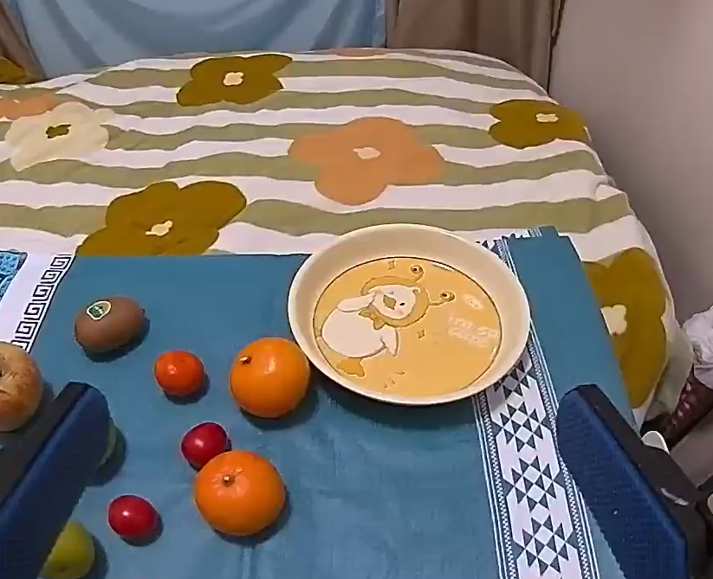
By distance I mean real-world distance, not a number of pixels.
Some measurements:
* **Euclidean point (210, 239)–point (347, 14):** 109.1 centimetres.
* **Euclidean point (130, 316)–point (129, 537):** 19.5 centimetres.
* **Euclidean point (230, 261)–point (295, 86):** 78.1 centimetres.
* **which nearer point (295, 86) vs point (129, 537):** Point (129, 537).
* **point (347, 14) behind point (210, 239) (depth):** 71.7 centimetres.
